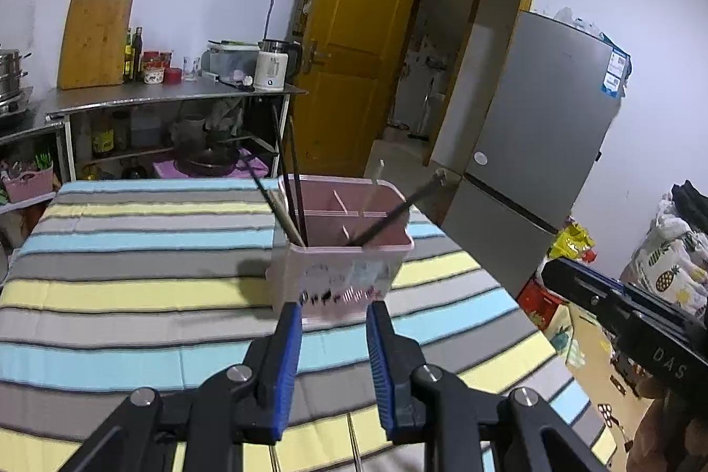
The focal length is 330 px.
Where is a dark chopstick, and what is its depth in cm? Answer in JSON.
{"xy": [303, 220], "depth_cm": 32.3}
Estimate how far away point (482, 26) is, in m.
2.371
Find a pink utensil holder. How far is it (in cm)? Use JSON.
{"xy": [332, 278], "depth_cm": 34.6}
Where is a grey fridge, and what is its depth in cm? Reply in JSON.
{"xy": [554, 107], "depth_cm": 93.7}
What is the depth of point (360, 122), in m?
2.096
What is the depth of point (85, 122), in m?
1.043
